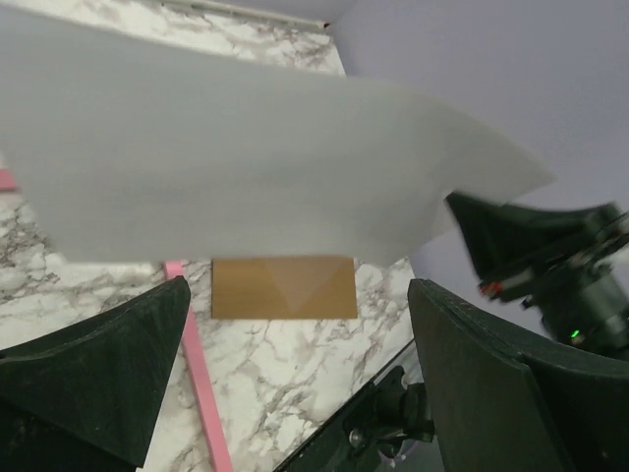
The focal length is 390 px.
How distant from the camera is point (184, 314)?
149 mm

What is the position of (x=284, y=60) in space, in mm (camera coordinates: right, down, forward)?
(-64, -352, 748)

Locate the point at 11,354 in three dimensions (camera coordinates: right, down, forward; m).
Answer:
(-0.066, 0.024, 0.082)

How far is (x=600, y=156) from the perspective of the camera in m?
0.65

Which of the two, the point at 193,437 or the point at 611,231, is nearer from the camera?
the point at 611,231

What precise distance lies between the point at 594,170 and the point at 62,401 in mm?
801

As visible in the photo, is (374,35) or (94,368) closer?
(94,368)

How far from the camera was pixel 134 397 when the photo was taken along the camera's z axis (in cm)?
10.4

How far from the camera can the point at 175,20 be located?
58.9 cm

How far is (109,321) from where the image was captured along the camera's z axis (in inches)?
3.92

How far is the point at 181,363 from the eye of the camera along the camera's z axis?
0.49 meters

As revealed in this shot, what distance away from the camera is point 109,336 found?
92 millimetres

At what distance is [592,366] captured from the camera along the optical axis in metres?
0.07

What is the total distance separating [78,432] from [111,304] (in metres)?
0.41

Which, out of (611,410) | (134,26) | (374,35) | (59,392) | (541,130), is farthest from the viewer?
(374,35)

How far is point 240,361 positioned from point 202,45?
1.631ft

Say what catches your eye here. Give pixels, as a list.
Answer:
- sheet (246,157)

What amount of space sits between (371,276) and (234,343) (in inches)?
13.49
